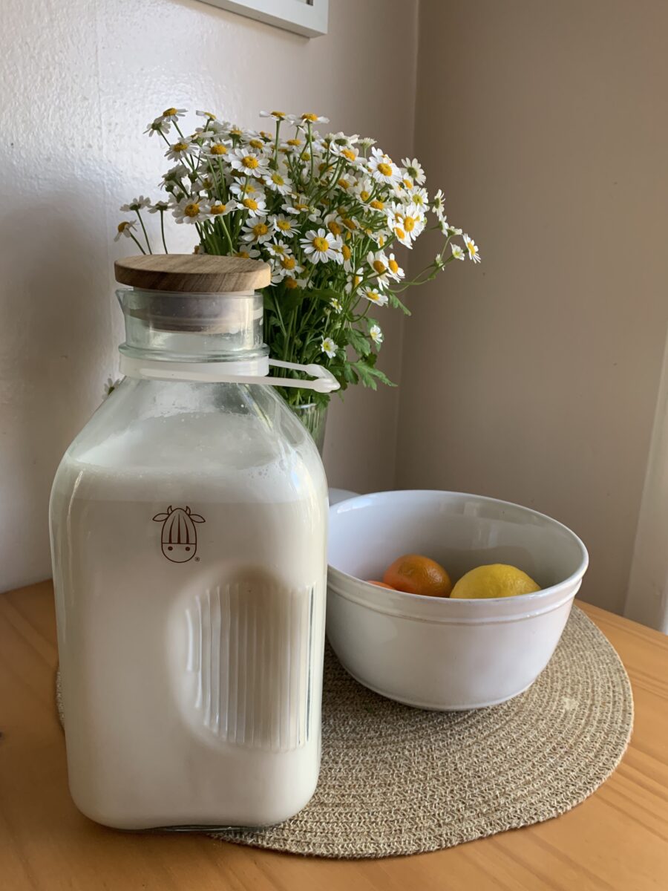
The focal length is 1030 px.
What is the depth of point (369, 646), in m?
0.592
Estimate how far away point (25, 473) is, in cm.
72.5
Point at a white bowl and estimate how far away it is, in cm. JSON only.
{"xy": [446, 627], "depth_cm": 56.4}
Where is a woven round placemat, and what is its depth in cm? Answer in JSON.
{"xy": [459, 760], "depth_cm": 57.3}
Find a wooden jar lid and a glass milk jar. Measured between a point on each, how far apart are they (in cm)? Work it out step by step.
Wooden jar lid: pixel (192, 273), depth ≈ 46.6 cm
Glass milk jar: pixel (193, 566), depth ≈ 47.9 cm
Offset across the image ≈ 13.5 cm
Depth offset = 47.9 - 46.6 = 1.3 cm
Straight-line distance = √(offset across the image² + depth offset²) = √(13.5² + 1.3²) = 13.6 cm
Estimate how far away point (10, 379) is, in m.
0.700
